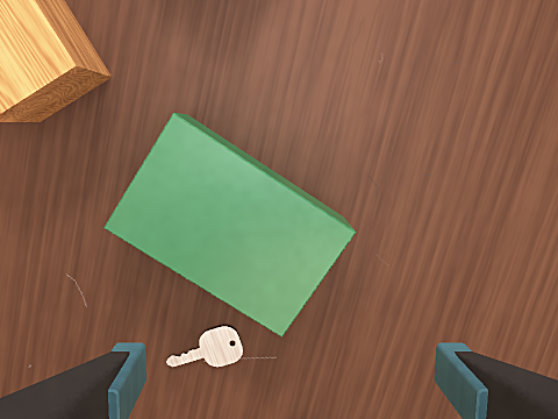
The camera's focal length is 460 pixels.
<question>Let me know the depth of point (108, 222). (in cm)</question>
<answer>Approximately 24.0 centimeters.</answer>
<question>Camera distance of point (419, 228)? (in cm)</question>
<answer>29.1 centimeters or so.</answer>
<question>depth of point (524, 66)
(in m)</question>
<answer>Somewhere near 0.275 meters.</answer>
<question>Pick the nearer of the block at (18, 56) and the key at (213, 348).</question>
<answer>The block is nearer.</answer>
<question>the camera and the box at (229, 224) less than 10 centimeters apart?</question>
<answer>No</answer>
